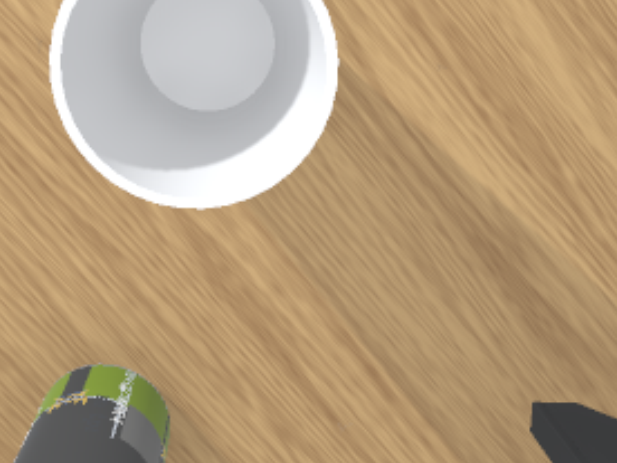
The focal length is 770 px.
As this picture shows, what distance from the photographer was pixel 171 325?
1.001 ft

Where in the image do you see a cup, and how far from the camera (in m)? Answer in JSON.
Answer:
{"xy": [193, 63], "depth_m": 0.268}

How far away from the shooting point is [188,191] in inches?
8.43

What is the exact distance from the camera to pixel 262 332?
309mm

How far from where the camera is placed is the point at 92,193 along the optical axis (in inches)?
11.22

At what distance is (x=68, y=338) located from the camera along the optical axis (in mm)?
304

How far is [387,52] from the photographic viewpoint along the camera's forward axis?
0.276 m

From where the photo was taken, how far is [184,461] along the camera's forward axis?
0.326 meters

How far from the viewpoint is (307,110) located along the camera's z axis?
21.5 centimetres

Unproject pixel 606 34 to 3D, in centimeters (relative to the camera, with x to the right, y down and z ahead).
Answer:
(10.4, -7.0, 28.0)
